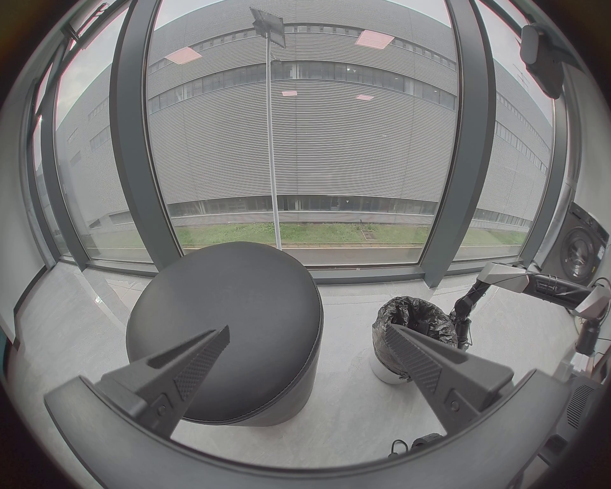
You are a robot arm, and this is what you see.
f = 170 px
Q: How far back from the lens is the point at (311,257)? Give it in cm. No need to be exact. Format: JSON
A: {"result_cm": 83}
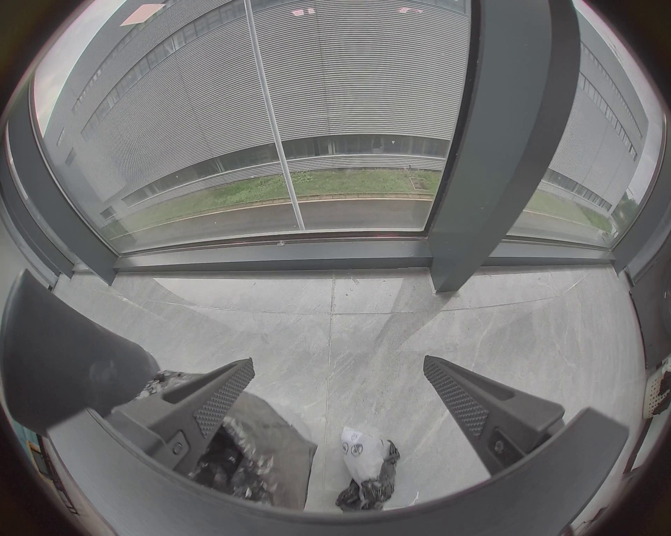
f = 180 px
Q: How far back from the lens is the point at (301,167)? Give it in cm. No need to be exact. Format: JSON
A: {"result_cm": 34}
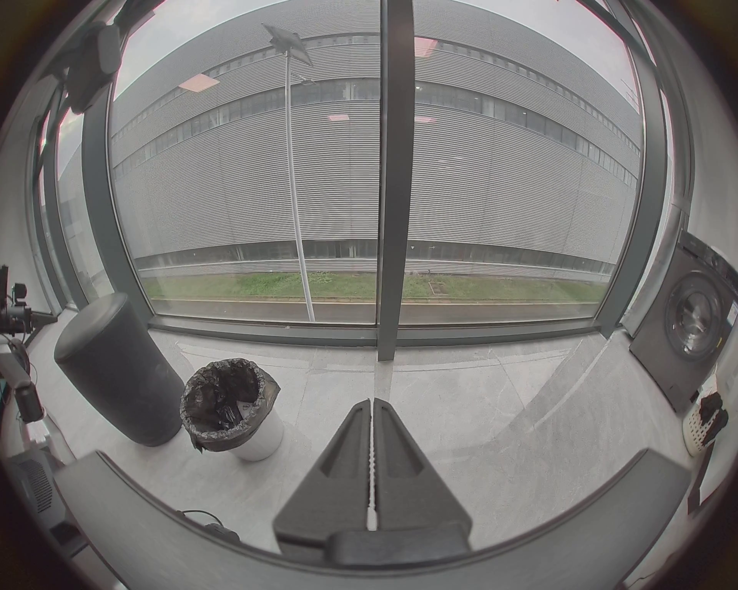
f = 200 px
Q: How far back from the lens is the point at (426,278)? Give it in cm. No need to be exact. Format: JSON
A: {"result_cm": 76}
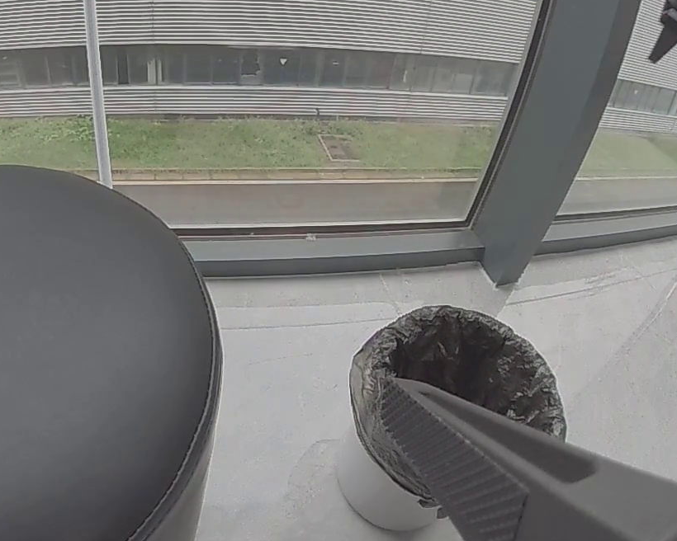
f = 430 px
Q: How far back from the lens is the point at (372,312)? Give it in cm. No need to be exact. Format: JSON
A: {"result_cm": 86}
